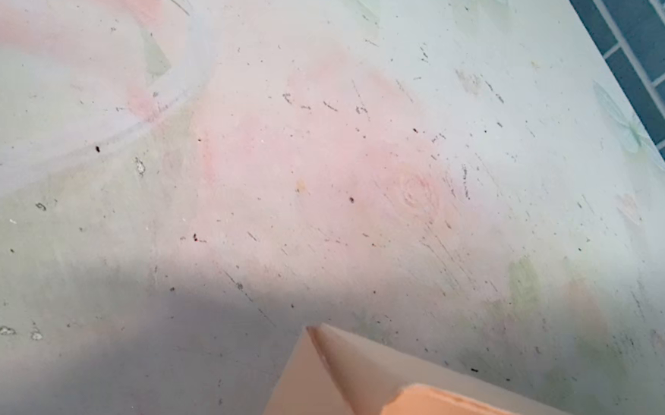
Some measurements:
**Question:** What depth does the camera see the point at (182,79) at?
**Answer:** around 25.4 centimeters

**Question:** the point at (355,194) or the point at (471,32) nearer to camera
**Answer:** the point at (355,194)

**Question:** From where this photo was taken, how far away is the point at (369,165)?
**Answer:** around 31.2 centimeters

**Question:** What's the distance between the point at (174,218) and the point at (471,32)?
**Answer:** around 36.4 centimeters

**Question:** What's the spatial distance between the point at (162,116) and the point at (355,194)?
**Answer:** around 11.0 centimeters

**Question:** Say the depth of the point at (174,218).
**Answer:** around 20.8 centimeters

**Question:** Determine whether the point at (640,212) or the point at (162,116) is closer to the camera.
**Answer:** the point at (162,116)

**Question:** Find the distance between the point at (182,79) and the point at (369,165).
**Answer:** around 11.4 centimeters

